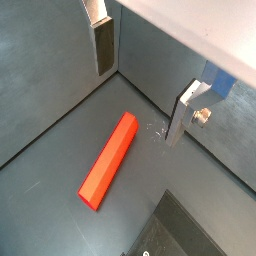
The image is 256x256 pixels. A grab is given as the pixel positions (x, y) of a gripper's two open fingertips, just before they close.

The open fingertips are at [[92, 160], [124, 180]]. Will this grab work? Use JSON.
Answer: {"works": true}

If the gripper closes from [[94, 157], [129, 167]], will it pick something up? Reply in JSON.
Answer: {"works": true}

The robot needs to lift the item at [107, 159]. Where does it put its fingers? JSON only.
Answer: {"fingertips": [[99, 149], [125, 176]]}

